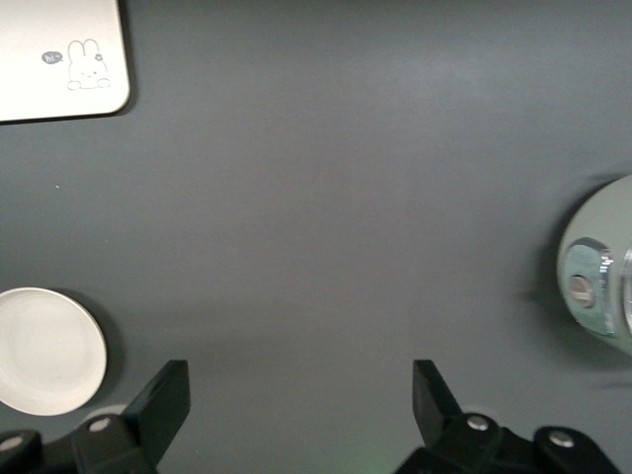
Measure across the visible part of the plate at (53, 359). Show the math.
Real span: about 19.2 cm
Edges: (53, 291), (53, 414)
Apparent span = 414 - 291 = 123 px
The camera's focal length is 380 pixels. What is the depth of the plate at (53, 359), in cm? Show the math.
Distance = focal length * real span / apparent span = 380 * 19.2 / 123 = 59.3 cm
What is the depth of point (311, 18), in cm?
50.1
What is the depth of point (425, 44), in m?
0.503
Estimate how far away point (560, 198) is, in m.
0.532
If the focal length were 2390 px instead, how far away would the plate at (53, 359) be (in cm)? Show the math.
Distance = focal length * real span / apparent span = 2390 * 19.2 / 123 = 373.1 cm
